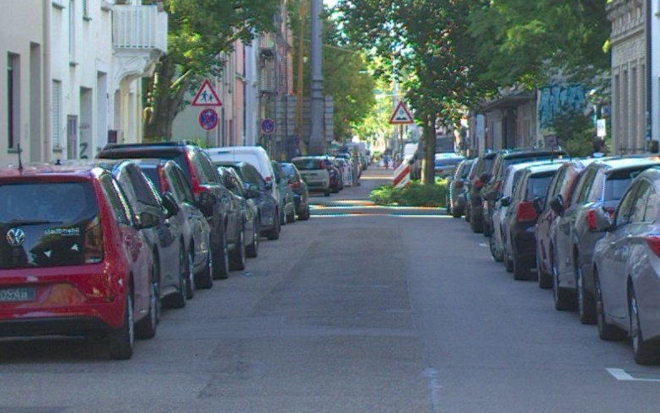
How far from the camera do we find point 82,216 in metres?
21.7

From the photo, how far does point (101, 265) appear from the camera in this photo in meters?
21.7

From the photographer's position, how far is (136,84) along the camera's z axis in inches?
2625

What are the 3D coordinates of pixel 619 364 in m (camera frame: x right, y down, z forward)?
(2.19, 1.19, 21.77)

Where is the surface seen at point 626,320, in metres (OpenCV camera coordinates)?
(2.49, 0.95, 24.20)

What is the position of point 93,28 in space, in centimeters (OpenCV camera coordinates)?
(-470, -352, 5761)

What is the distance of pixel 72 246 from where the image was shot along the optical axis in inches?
850

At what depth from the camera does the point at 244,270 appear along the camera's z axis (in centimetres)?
3649

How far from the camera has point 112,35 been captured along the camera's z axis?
61.4 m

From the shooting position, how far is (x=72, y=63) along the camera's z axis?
53.6 metres

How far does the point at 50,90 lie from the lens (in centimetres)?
5086

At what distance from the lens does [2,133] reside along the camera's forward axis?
4584 centimetres
